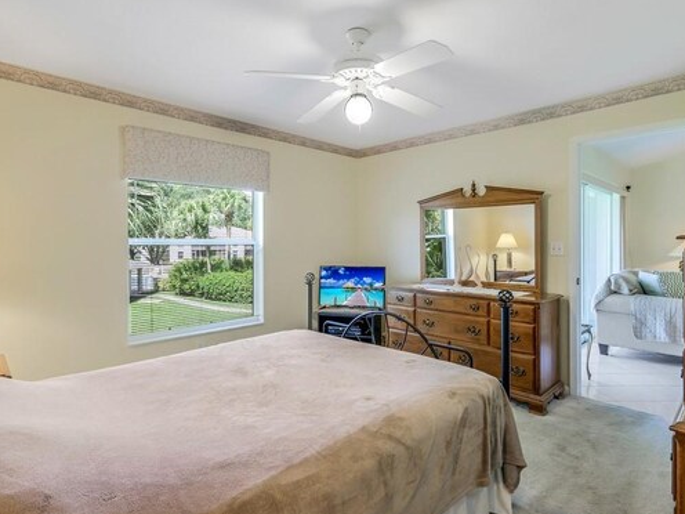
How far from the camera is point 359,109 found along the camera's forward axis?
2162 millimetres

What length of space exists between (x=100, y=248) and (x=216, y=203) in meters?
1.07

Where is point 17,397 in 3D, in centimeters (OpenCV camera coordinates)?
(-115, 50, 146)

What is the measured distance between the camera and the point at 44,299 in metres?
2.84

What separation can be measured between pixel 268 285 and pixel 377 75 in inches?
98.9

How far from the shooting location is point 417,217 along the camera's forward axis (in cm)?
435

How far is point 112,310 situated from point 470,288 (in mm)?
3117

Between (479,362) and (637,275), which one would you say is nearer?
(479,362)

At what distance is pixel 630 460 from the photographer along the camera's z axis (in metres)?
2.33

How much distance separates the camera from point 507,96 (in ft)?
10.0

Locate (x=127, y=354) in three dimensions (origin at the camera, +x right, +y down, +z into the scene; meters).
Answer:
(-1.71, 0.78, 3.24)

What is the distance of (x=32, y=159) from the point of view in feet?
9.11

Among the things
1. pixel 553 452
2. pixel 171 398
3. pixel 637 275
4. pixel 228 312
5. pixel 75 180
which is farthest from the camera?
pixel 637 275

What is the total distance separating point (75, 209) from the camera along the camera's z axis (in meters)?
2.96

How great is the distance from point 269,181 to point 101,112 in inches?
59.5

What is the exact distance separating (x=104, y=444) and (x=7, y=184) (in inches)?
92.4

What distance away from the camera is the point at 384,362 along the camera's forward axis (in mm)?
2052

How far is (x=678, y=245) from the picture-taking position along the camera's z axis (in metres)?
5.73

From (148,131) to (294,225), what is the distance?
1639 mm

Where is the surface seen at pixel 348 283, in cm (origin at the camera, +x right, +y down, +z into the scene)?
(8, 30, 436)

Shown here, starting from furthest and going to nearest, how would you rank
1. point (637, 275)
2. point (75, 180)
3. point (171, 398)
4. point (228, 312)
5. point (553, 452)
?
1. point (637, 275)
2. point (228, 312)
3. point (75, 180)
4. point (553, 452)
5. point (171, 398)

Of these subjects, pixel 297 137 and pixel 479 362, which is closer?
pixel 479 362
